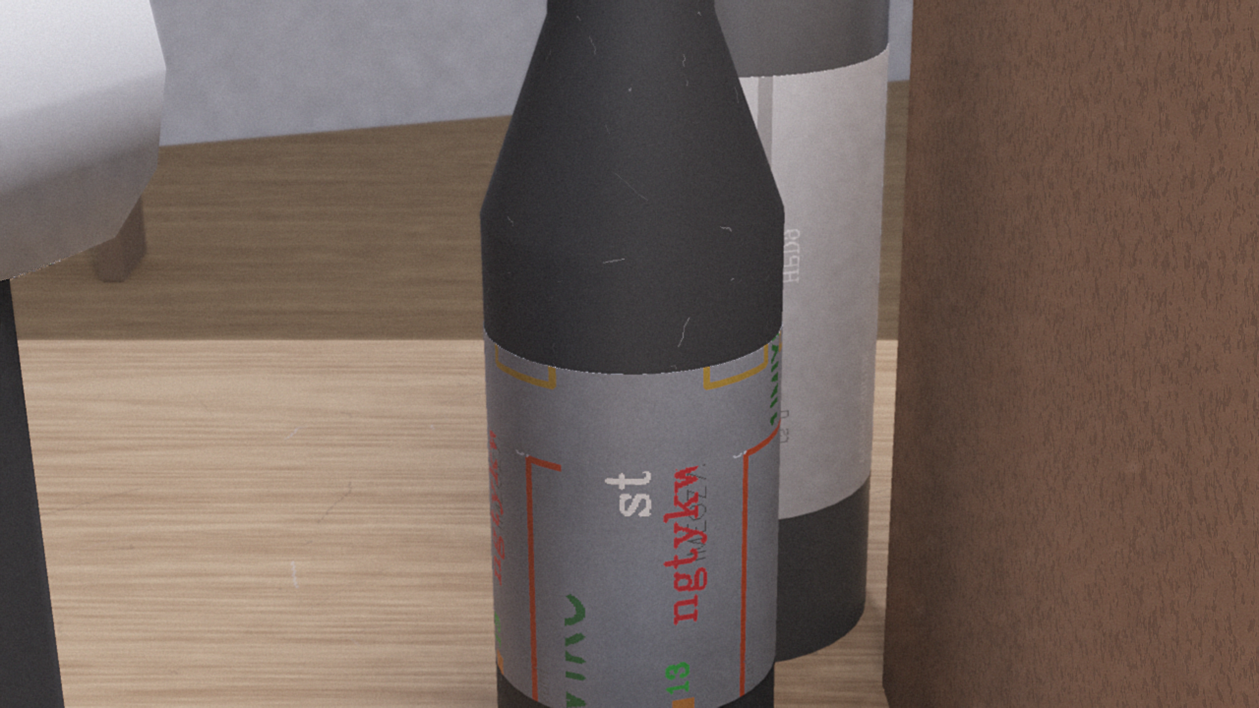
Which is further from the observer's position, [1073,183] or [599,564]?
[599,564]

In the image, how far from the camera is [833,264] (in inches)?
18.31

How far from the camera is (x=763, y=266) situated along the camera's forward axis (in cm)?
37.7

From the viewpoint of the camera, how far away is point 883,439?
0.62 metres

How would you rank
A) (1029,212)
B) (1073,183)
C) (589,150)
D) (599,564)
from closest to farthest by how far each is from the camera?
(1073,183), (1029,212), (589,150), (599,564)

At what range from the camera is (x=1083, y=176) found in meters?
0.29

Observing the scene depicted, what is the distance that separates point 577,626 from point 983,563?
0.266 ft

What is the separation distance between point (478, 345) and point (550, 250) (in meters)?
0.34

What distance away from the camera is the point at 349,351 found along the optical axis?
699 millimetres

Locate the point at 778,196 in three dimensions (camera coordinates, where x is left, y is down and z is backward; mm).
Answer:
(-29, -31, -385)

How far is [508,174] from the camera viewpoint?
375 millimetres

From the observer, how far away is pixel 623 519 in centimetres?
38.1

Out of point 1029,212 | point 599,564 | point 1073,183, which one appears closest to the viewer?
point 1073,183

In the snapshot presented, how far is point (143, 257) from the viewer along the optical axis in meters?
3.24

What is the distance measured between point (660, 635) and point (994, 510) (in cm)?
7.4

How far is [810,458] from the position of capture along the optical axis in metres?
0.48

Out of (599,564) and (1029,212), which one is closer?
(1029,212)

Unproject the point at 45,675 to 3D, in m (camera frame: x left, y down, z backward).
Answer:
(0.080, 0.044, -0.273)

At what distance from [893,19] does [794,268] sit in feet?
12.93

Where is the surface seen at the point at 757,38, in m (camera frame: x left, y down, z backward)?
(-0.028, -0.070, -0.438)

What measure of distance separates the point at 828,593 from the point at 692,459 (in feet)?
0.43

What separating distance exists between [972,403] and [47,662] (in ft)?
0.59
